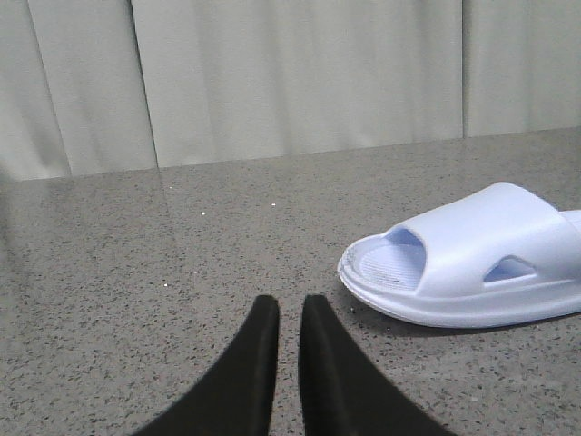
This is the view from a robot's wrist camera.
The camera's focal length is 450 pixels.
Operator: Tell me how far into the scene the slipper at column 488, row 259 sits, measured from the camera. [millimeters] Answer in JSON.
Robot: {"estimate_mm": 249}
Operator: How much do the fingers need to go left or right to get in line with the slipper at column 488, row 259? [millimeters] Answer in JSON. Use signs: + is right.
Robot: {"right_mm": 111}
